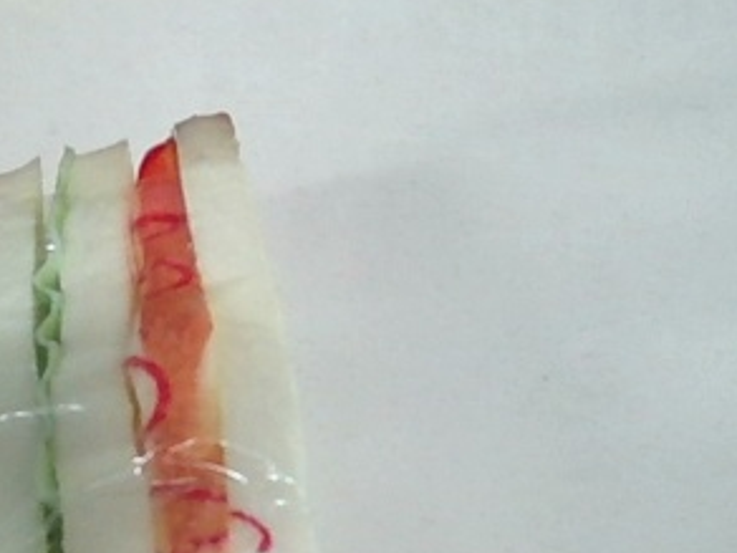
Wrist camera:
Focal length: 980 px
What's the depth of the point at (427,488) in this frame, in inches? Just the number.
11.4
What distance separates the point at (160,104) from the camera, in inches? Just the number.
10.5
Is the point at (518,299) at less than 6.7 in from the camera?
nope
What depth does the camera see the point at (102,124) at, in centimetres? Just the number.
26.4
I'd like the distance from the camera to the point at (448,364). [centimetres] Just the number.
28.9
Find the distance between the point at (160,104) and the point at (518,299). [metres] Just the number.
0.116
